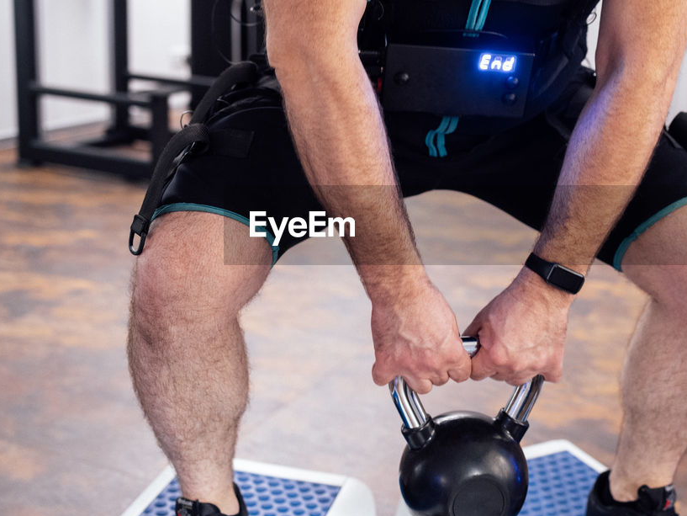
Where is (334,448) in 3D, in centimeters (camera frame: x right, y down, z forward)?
(-2, 36, 163)

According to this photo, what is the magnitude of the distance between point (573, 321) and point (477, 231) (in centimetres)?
96

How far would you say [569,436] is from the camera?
5.57 feet

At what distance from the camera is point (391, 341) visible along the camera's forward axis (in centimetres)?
97

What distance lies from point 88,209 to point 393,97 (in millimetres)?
2406

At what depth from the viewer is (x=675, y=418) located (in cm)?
116

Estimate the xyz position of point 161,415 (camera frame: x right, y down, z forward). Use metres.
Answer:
(-0.23, 0.20, 1.08)

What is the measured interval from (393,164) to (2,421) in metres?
1.08

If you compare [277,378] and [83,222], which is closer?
[277,378]

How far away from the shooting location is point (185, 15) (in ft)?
18.1

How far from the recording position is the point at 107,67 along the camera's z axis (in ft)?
16.1

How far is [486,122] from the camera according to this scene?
3.80ft

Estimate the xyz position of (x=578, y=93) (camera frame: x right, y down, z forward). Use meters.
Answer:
(0.34, -0.24, 1.19)

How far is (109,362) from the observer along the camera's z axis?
1975 mm

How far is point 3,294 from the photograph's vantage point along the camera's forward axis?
236cm

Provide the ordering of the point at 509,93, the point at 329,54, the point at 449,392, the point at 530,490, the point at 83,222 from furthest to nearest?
the point at 83,222, the point at 449,392, the point at 530,490, the point at 509,93, the point at 329,54

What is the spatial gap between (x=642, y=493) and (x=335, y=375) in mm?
875

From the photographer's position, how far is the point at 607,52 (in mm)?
1049

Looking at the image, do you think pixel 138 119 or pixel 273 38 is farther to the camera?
pixel 138 119

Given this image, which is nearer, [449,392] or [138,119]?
[449,392]

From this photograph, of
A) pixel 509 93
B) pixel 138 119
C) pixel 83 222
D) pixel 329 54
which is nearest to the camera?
pixel 329 54

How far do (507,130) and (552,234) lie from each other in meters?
0.23

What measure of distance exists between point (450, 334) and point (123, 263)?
6.20 ft
